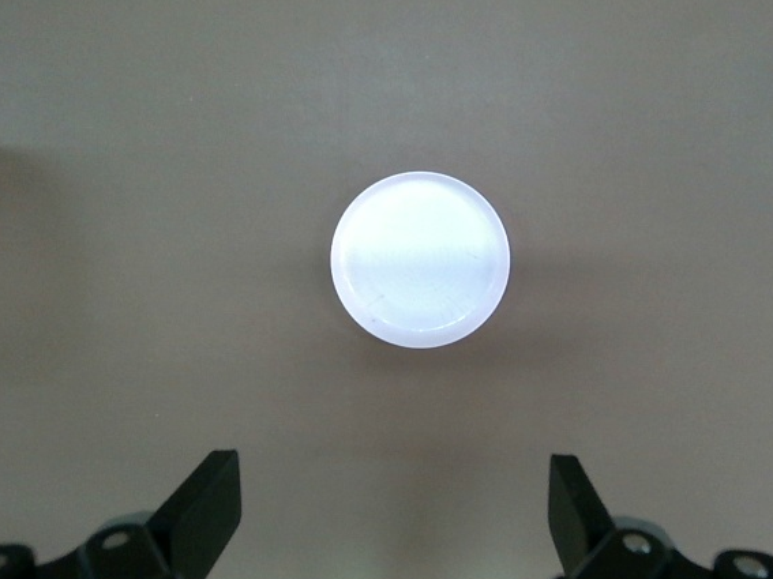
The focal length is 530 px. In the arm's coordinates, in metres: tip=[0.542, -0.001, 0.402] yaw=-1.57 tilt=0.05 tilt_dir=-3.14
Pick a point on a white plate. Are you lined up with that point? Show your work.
White plate: pixel (420, 248)
Where the gripper would land: (420, 268)
Offset right in the image: about 0.000 m
Offset up in the image: about 0.022 m
Image right, in the arm's axes = (cos(yaw), sin(yaw)) = (cos(-1.57), sin(-1.57)) = (0.001, -1.000)
Image up, in the arm's axes = (-sin(yaw), cos(yaw)) = (1.000, 0.001)
Move = offset right * image right + offset up * image up = 0.000 * (0.001, -1.000) + 0.022 * (1.000, 0.001) = (0.022, 0.000) m
New position = tip + move = (0.542, -0.001) + (0.022, 0.000) = (0.564, -0.001) m
Distance to move = sqrt(0.022^2 + 0.000^2) = 0.022 m
Lined up (within 0.02 m)? 0.022 >= 0.02, so no
